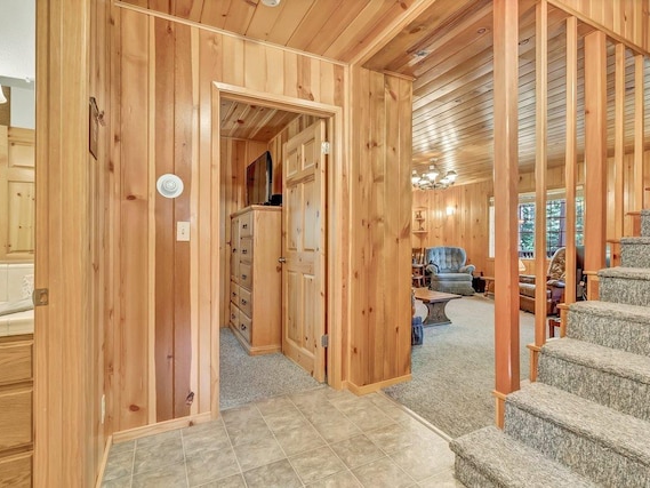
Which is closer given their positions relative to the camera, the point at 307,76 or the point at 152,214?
the point at 152,214

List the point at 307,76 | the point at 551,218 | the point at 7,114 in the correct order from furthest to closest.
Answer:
the point at 551,218
the point at 307,76
the point at 7,114

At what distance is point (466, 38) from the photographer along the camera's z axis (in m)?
2.22

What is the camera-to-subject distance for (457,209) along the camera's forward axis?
8237mm

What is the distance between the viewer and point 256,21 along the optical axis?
6.80ft

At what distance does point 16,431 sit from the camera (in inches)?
49.3

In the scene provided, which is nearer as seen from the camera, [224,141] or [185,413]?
[185,413]

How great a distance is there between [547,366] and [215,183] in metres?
2.07

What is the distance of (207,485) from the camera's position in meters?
1.58

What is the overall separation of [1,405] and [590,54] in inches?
131

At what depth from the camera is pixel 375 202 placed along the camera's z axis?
2.52 m

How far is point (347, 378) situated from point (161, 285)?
1413 millimetres

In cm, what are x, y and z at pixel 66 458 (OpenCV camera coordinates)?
(-90, 75, 127)

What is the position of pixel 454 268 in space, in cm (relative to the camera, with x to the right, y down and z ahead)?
(272, 50, 721)

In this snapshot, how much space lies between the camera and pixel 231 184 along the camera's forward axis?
456 centimetres

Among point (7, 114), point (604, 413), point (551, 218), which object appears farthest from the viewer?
point (551, 218)

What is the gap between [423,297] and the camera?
4.26 meters

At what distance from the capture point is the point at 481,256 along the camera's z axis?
766 cm

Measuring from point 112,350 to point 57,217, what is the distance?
100cm

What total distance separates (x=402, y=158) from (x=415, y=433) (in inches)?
72.5

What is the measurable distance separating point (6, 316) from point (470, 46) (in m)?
2.87

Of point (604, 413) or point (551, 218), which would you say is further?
point (551, 218)

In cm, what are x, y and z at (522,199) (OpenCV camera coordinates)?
(402, -91, 693)
